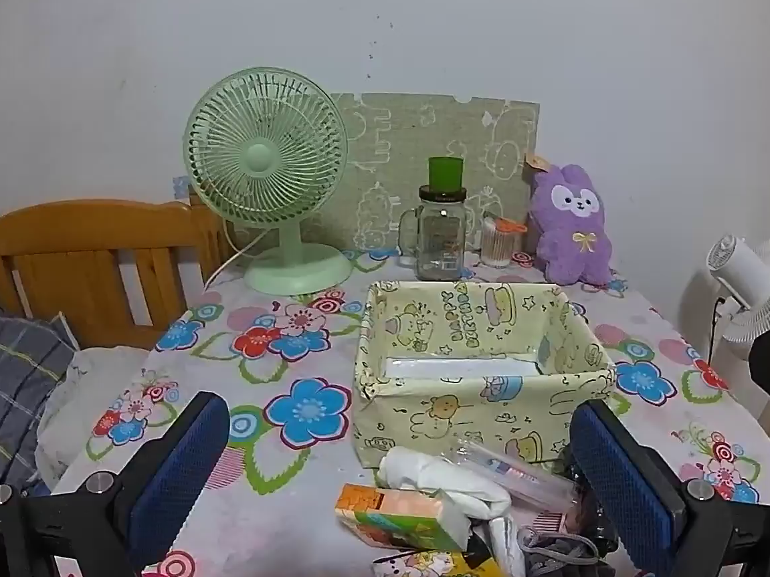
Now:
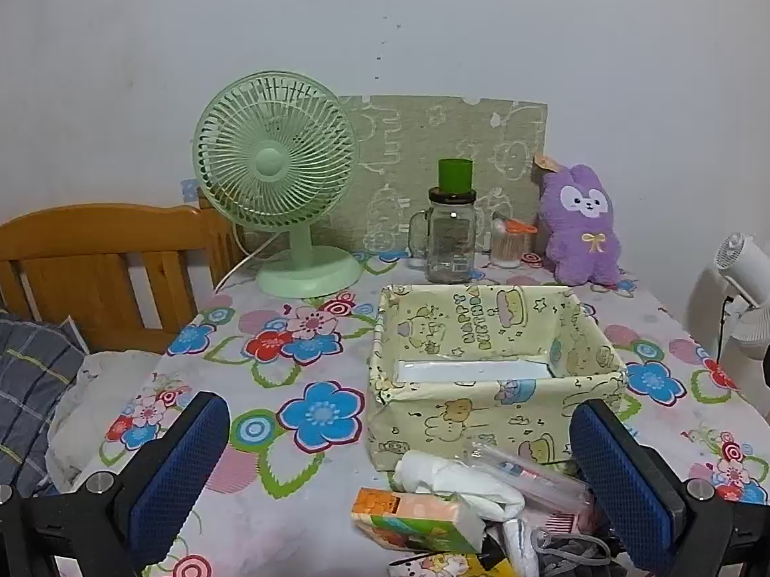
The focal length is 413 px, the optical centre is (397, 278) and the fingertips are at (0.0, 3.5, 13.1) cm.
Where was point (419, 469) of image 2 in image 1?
[404, 466]
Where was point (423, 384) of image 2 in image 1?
[408, 380]
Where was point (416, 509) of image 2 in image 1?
[400, 506]
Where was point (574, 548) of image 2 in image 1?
[561, 547]
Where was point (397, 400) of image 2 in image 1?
[382, 395]
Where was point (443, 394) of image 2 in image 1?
[428, 390]
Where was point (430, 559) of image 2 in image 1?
[415, 557]
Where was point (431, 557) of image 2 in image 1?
[415, 555]
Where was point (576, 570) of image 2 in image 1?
[563, 569]
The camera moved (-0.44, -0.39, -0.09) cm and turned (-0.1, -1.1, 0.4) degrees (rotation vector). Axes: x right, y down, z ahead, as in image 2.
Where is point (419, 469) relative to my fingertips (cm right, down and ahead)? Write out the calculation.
Match in image 1: (404, 466)
Lens distortion: small
With the camera's turn undone = (404, 466) rotated by (0.1, 1.1, -0.4) degrees = (413, 465)
Shift in x = 413 − 419 = -6 px, too small to triangulate
Depth ≈ 24.2 cm
Right of the camera ≈ 1.4 cm
Down from the camera ≈ 12.2 cm
From the fingertips = (right, down, depth) − fingertips = (1.4, 12.2, 24.2) − (0.0, 3.5, 13.1) = (1.4, 8.7, 11.1) cm
Would the fingertips close on that exact spot? no
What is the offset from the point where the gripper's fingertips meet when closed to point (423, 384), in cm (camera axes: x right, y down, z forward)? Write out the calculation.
Match in image 1: (408, 380)
Lens distortion: small
With the camera's turn undone = (408, 380) rotated by (0.1, 1.1, -0.4) degrees = (417, 379)
Shift in x = 417 − 423 = -6 px, too small to triangulate
Depth ≈ 26.8 cm
Right of the camera ≈ 1.7 cm
Down from the camera ≈ 7.1 cm
From the fingertips = (right, down, depth) − fingertips = (1.7, 7.1, 26.8) − (0.0, 3.5, 13.1) = (1.7, 3.6, 13.7) cm
Would the fingertips close on that exact spot? no
